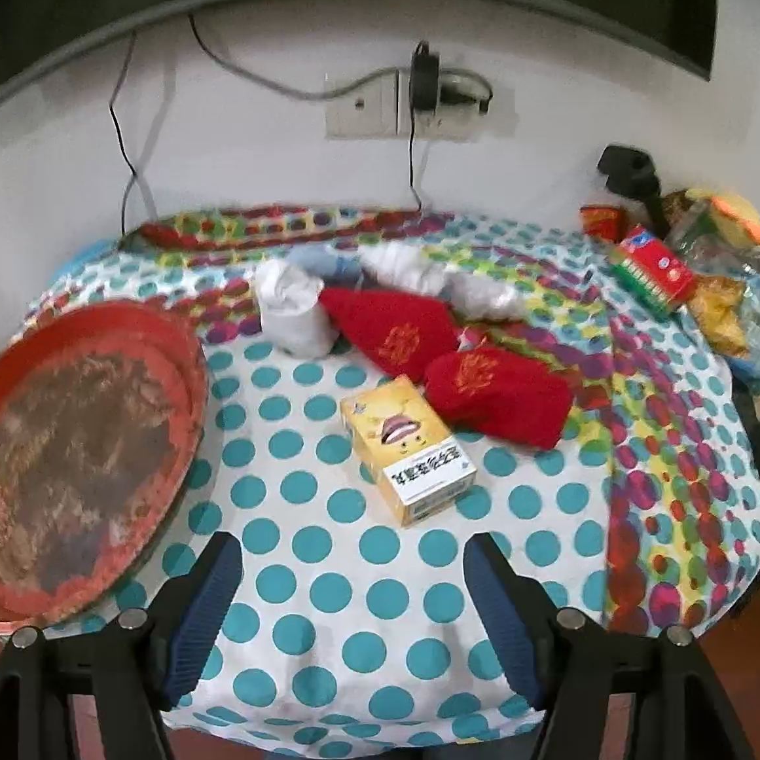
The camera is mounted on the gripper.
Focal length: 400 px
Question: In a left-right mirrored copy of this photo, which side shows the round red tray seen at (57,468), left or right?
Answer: right

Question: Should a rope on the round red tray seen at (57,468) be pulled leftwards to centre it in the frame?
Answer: no

